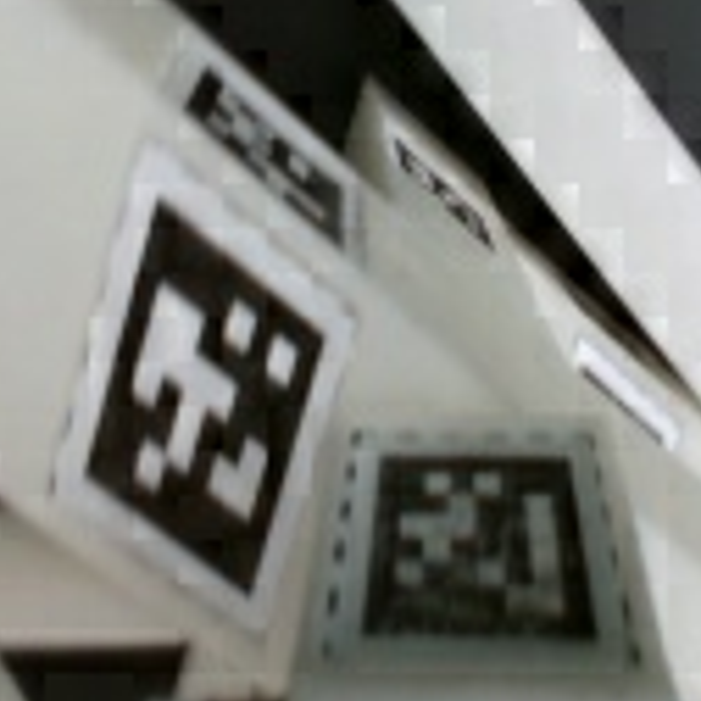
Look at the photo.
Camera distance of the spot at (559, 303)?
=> I'd estimate 7.1 in.
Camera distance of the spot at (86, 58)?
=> I'd estimate 4.0 in.
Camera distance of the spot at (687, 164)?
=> I'd estimate 6.6 in.
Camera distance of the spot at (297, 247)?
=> I'd estimate 4.1 in.
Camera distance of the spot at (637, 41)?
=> I'd estimate 7.6 in.
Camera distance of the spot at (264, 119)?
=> I'd estimate 4.7 in.
